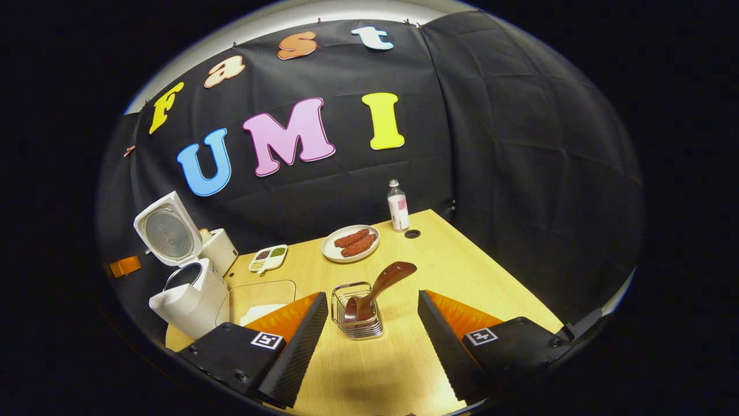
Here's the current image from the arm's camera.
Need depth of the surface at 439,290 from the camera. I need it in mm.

360

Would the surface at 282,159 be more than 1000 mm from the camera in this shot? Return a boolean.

False

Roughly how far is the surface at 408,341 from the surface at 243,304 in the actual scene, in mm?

473

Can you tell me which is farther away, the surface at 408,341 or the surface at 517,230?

surface at 517,230

